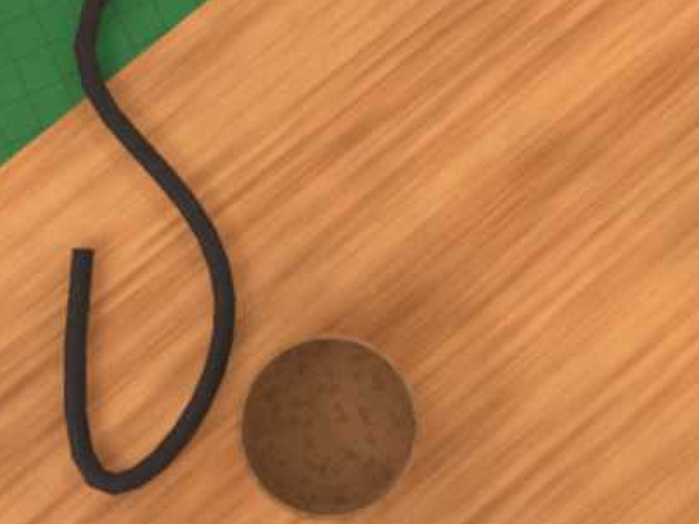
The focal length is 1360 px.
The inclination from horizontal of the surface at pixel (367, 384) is 0 degrees.
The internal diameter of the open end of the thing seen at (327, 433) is 0.05 meters.
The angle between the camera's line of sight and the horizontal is 86 degrees.
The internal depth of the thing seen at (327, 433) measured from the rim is 0.02 meters.
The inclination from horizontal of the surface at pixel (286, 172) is 0 degrees.
